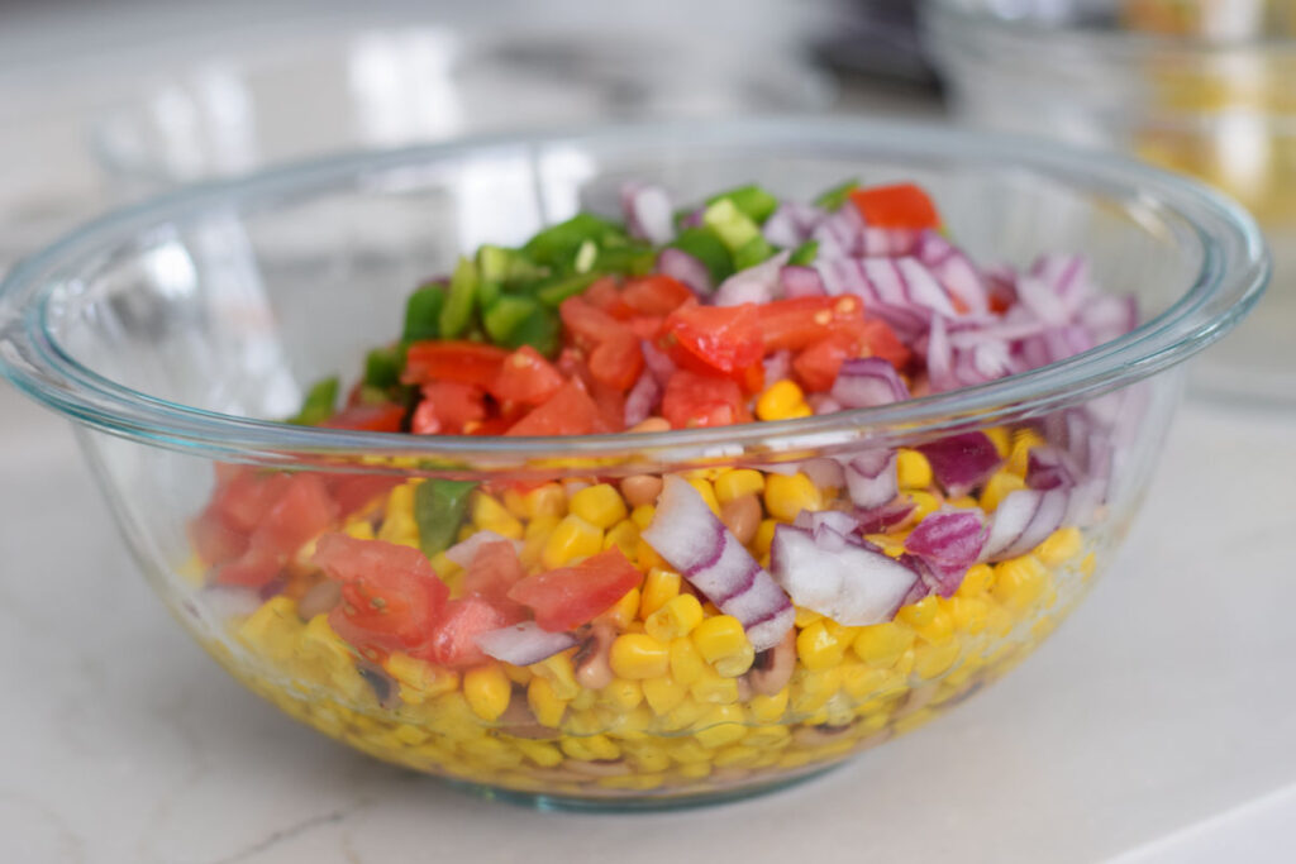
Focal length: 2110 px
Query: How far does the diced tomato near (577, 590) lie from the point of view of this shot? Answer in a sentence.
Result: The diced tomato near (577, 590) sits 378 mm from the camera.
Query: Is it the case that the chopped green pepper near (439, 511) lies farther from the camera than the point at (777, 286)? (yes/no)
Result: No
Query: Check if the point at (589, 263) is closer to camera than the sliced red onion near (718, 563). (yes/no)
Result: No
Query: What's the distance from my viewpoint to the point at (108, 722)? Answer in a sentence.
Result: In camera coordinates, the point at (108, 722) has a depth of 483 mm.
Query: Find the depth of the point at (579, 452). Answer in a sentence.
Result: The distance from the camera to the point at (579, 452) comes out to 361 mm.
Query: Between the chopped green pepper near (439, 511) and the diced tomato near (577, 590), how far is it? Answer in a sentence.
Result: In the real scene, the diced tomato near (577, 590) and the chopped green pepper near (439, 511) are separated by 30 mm, point to point.
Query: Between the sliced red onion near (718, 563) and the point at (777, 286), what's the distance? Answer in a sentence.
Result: The point at (777, 286) lies at a distance from the sliced red onion near (718, 563) of about 91 mm.
